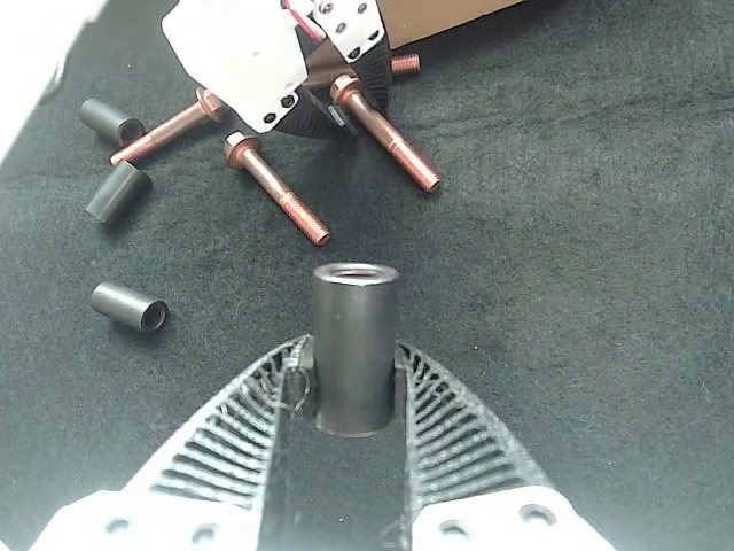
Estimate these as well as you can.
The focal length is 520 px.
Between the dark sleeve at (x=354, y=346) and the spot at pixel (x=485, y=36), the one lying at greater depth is the spot at pixel (x=485, y=36).
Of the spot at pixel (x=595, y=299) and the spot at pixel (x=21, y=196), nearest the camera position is the spot at pixel (x=595, y=299).
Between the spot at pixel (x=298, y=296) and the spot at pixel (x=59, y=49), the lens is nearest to the spot at pixel (x=298, y=296).
